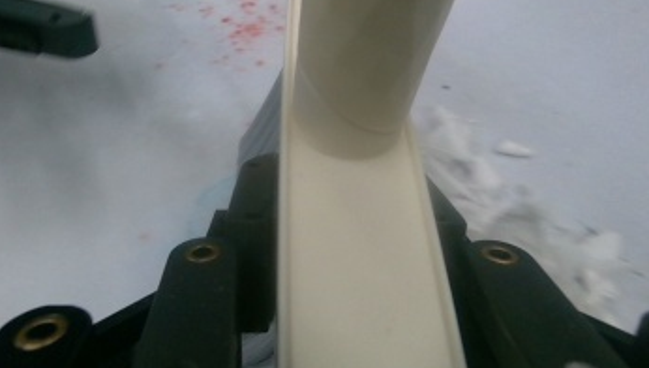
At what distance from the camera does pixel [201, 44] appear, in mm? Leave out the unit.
232
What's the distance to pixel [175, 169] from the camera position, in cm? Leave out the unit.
17.9
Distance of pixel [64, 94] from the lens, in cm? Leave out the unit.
21.2
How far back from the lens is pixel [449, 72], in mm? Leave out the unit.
210
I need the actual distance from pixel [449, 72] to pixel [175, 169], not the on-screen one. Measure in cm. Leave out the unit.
14.2
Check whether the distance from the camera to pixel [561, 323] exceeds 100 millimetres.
no
